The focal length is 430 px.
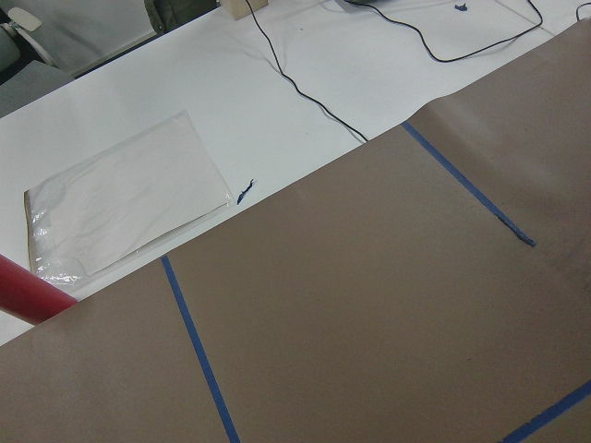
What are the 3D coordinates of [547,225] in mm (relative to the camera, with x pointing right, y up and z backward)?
(301, -2, -513)

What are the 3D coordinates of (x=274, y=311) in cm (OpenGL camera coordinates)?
(-2.6, -10.7, -52.6)

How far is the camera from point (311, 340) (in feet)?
1.637

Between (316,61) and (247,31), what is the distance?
21.8cm

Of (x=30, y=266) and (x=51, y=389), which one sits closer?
(x=51, y=389)

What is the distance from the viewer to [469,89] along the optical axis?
2.122ft

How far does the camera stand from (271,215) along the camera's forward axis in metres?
0.600

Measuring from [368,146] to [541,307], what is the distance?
307mm

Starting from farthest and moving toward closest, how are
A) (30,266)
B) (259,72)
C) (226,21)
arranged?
1. (226,21)
2. (259,72)
3. (30,266)

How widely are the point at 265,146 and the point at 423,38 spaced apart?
404 mm

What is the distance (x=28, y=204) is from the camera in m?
0.859

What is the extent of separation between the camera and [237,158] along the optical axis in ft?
2.670

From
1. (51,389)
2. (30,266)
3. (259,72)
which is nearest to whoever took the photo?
(51,389)

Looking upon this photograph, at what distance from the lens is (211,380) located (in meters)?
0.499

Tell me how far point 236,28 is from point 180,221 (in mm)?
542

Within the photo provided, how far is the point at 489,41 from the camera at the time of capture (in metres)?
0.843

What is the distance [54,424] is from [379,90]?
0.744m

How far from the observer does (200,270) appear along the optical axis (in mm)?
576

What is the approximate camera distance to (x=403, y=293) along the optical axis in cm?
50.6

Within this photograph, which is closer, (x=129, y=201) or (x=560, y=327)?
(x=560, y=327)

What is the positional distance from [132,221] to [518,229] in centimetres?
62.6

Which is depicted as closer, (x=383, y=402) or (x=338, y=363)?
(x=383, y=402)

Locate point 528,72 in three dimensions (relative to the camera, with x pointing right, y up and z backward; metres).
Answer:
(0.348, 0.227, -0.641)
